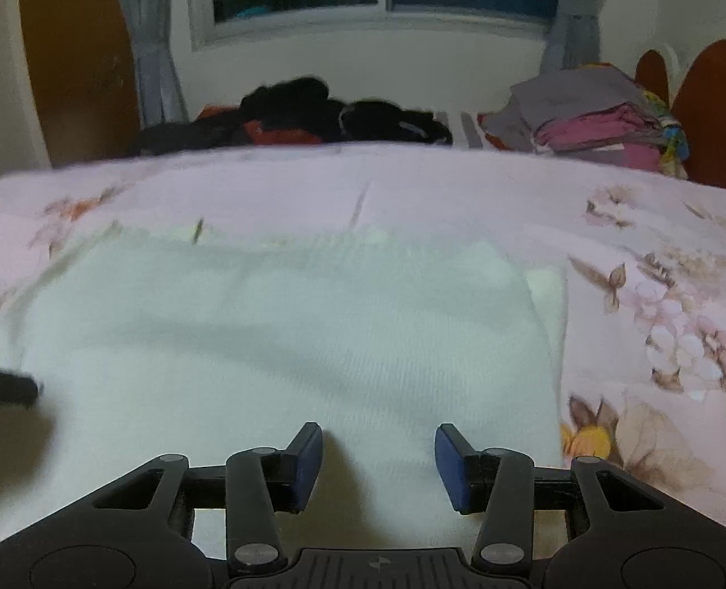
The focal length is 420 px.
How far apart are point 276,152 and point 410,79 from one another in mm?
1468

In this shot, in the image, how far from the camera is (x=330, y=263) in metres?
0.279

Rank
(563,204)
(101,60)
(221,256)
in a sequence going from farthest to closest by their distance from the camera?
(101,60) > (563,204) > (221,256)

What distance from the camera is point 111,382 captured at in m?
0.200

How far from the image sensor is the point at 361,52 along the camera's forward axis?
5.387ft

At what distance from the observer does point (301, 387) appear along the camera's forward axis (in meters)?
0.186

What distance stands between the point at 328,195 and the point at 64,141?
2.576m

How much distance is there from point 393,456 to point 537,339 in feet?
0.352

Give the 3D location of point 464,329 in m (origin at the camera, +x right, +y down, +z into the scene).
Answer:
(0.054, 0.019, 0.220)

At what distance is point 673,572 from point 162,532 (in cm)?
8.2

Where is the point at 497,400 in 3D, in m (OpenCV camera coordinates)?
(0.061, 0.048, 0.179)

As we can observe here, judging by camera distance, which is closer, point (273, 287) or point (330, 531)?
point (330, 531)

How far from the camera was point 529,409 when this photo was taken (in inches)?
6.57

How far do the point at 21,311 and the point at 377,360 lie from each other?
11.64 inches

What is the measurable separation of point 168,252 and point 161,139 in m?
0.983

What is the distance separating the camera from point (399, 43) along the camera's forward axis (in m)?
1.598

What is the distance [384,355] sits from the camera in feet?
0.685

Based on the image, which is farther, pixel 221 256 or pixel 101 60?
pixel 101 60

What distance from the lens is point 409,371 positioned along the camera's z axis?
0.653ft

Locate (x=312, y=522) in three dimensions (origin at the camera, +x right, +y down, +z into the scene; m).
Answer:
(-0.018, 0.078, 0.129)

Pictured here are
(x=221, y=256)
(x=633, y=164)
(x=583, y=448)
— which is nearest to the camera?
(x=583, y=448)

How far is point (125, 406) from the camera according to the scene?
188mm

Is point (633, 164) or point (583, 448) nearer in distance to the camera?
point (583, 448)
